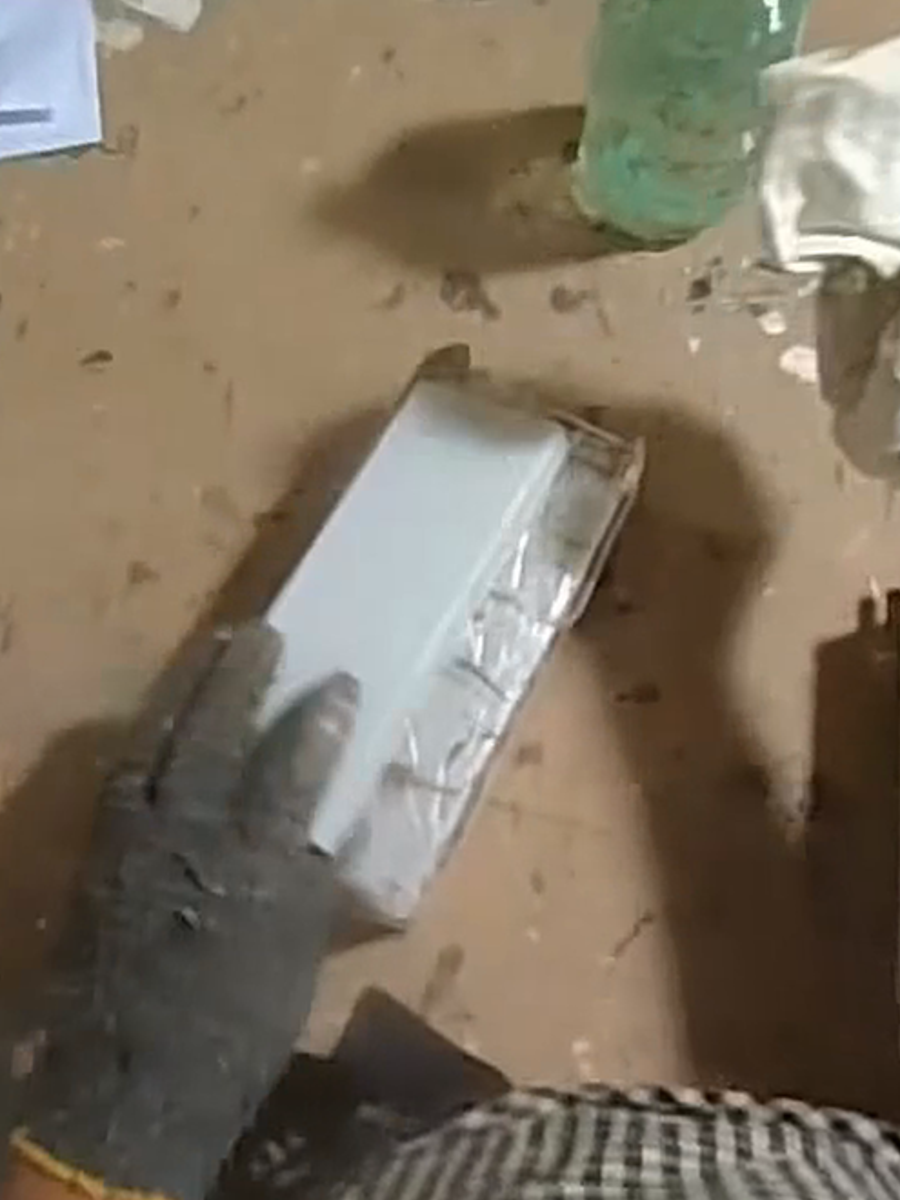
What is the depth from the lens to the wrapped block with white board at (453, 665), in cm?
51.1
